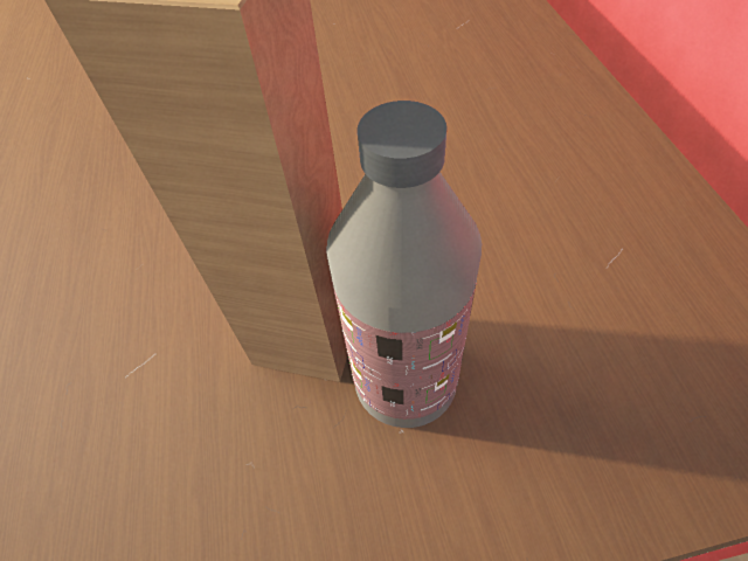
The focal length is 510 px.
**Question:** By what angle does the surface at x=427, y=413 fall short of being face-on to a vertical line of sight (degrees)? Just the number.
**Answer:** 90

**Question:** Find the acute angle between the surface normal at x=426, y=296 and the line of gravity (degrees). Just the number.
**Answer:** 63

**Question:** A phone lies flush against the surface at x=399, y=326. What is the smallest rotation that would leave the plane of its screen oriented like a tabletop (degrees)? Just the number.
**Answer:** 90

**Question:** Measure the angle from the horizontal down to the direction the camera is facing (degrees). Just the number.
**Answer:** 55

